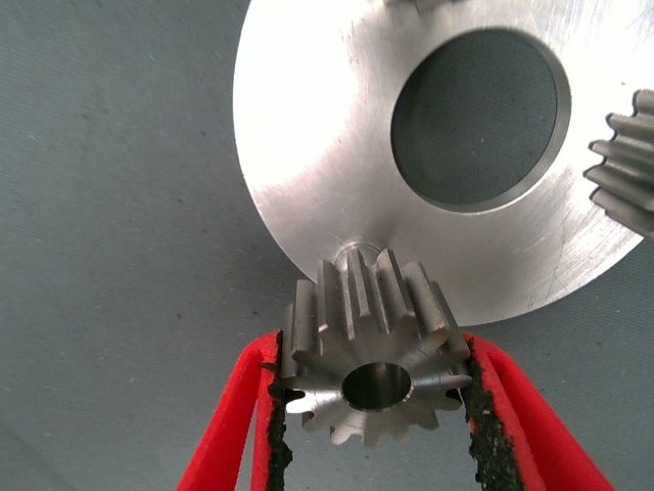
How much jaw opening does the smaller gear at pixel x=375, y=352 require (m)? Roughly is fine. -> It measures about 0.04 metres.
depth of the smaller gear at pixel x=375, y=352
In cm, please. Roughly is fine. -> Close to 8 centimetres.
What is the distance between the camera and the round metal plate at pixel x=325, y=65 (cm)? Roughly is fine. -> It's about 11 centimetres away.
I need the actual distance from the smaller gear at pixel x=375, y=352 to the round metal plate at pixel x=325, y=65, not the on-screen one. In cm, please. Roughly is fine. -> approx 8 centimetres
